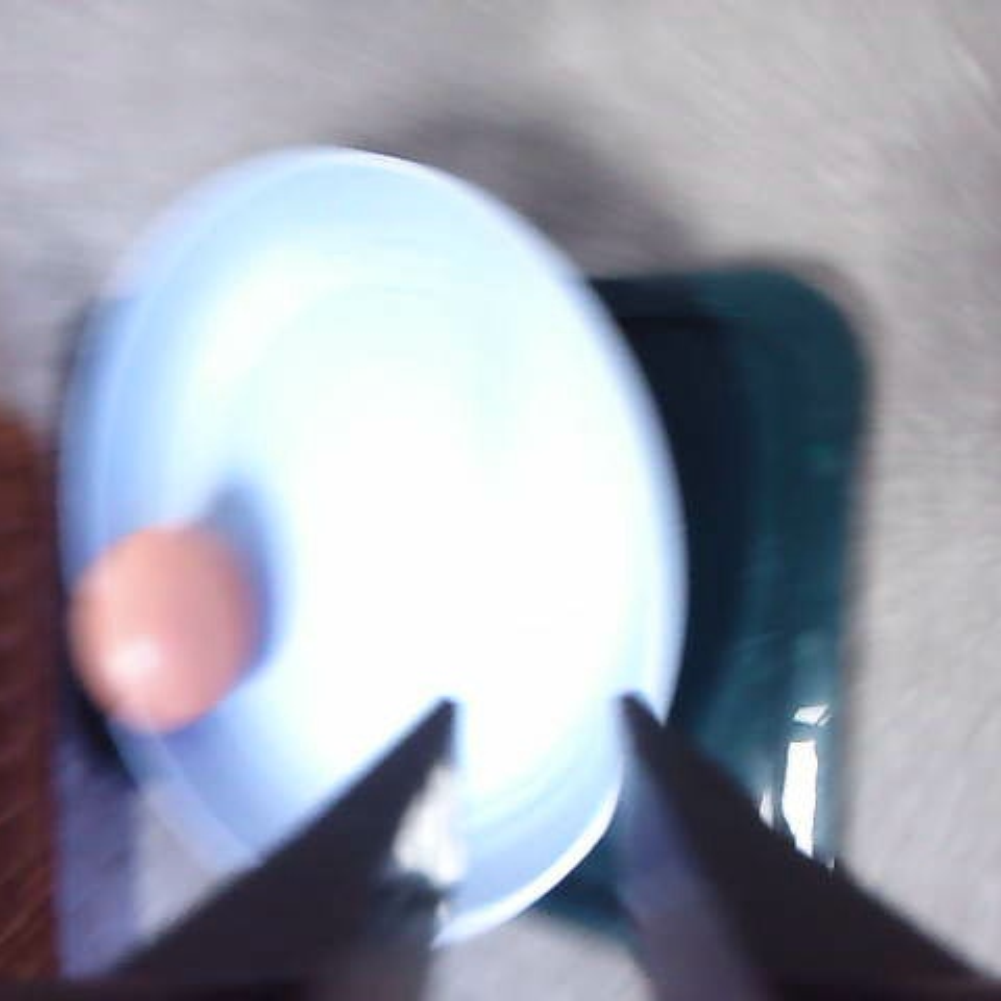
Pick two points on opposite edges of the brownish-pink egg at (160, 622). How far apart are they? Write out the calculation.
Physical size ~ 5.1 cm
Opposite edges: (97, 559), (228, 690)
Size in the image = sqrt((228 - 97)**2 + (690 - 559)**2) = 185 px
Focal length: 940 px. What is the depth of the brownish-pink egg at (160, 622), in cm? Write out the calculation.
Distance from the camera = focal length * physical size / size in the image = 940 * 5.1 / 185 = 25.9 cm
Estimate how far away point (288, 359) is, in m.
0.264
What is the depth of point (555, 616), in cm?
22.9
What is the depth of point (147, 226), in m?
0.310
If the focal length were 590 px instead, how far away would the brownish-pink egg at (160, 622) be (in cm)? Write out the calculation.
Distance from the camera = focal length * physical size / size in the image = 590 * 5.1 / 185 = 16.3 cm
